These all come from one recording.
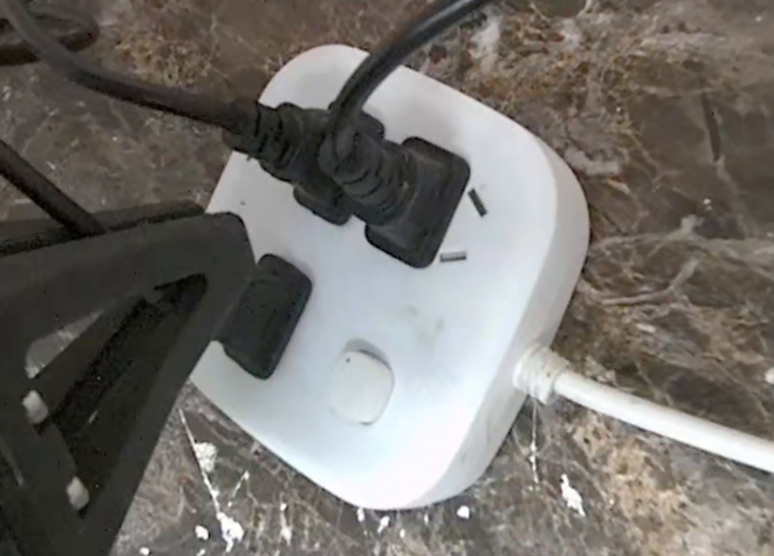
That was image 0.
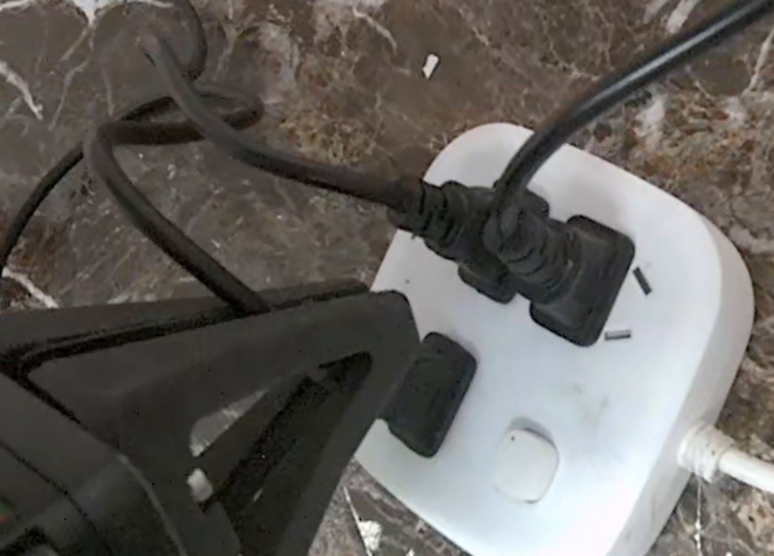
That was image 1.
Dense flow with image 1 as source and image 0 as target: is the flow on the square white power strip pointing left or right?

left

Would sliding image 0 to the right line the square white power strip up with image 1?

yes

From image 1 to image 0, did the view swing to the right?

yes

